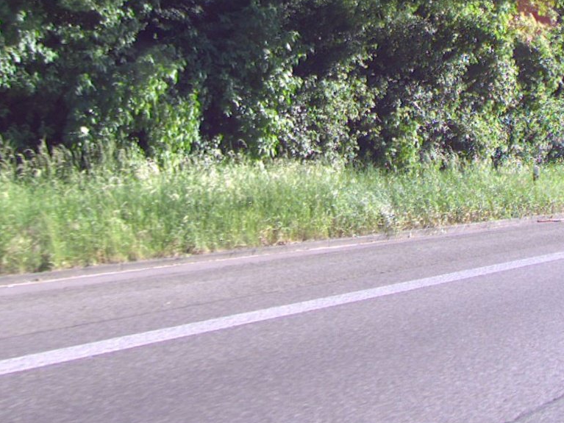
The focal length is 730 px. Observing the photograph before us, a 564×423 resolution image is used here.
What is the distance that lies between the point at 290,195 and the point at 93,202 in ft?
12.3

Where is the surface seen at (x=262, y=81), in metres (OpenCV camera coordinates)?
(-0.41, -2.64, 15.29)

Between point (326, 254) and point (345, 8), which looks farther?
point (345, 8)

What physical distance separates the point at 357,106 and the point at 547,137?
9.65 meters

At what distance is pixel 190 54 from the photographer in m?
14.0

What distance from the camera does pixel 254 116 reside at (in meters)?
15.1

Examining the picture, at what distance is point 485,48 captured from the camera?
75.0 feet

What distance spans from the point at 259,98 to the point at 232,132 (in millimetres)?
901

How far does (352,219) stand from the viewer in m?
12.6

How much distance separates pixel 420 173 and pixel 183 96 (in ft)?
23.5

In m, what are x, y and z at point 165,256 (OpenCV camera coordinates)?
(-1.54, 0.57, 9.64)

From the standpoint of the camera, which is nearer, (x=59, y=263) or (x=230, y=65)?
(x=59, y=263)

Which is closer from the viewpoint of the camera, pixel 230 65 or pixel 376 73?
pixel 230 65

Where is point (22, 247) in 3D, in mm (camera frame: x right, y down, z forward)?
(-3008, 404, 8270)

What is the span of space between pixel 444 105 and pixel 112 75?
11.5 meters

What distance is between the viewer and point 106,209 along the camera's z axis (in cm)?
949

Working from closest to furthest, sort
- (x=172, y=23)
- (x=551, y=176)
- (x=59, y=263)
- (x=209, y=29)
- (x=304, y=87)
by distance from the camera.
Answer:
(x=59, y=263) < (x=172, y=23) < (x=209, y=29) < (x=304, y=87) < (x=551, y=176)

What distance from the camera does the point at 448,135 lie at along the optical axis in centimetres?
2158

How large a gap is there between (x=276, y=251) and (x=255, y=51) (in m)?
5.50

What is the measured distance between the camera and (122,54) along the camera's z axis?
13.8 metres

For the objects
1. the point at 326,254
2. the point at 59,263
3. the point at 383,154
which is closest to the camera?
the point at 59,263

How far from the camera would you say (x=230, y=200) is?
36.1 feet

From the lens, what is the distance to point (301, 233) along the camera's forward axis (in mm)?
11806
